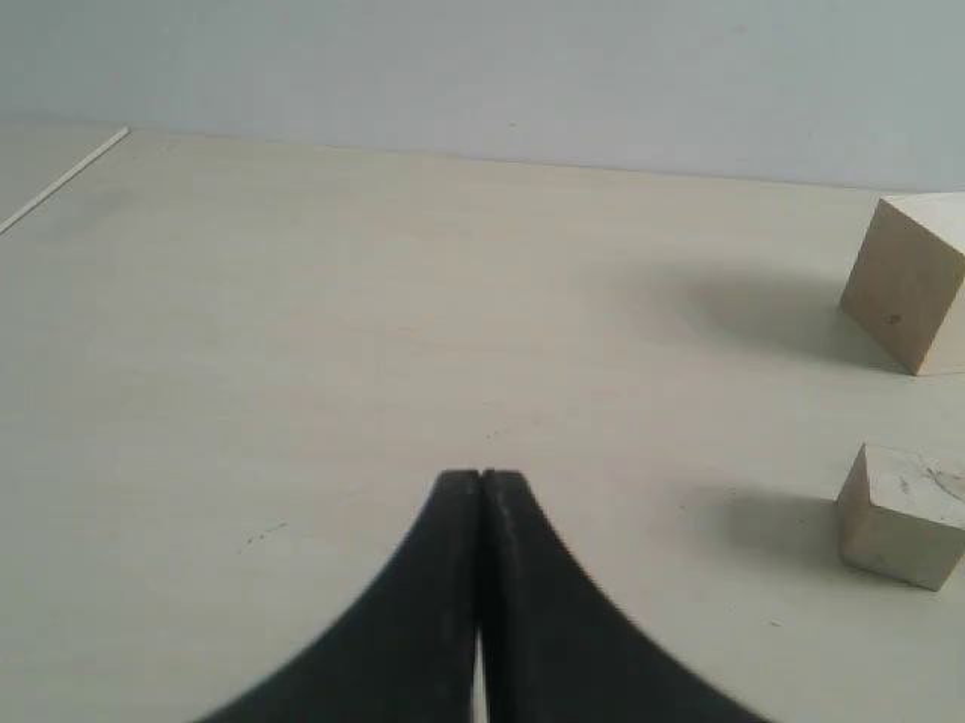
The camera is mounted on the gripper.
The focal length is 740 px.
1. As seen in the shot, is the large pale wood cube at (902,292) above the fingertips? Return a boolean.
True.
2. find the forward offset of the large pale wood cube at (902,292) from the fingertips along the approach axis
31.9 cm in the pointing direction.
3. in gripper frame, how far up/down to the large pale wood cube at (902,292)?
Move the gripper 6.4 cm down.
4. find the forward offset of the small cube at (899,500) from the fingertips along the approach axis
16.1 cm in the pointing direction.
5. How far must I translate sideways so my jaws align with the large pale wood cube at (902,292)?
Maybe 24.7 cm to the right.
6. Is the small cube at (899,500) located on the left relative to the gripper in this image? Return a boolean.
false
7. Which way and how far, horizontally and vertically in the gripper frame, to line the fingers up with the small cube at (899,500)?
Move 16.9 cm to the right and 10.2 cm down.
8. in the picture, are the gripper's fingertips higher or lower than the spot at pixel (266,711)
The gripper's fingertips are higher in the picture.
